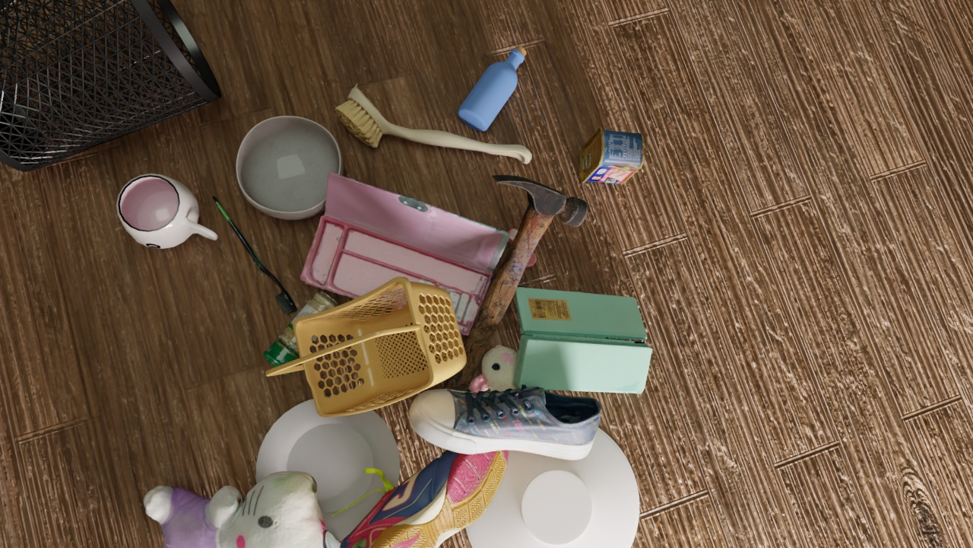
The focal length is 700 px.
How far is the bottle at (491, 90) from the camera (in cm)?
96.8
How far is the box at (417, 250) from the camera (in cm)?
88.1
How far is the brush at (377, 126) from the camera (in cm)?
94.6
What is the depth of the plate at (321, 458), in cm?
86.3
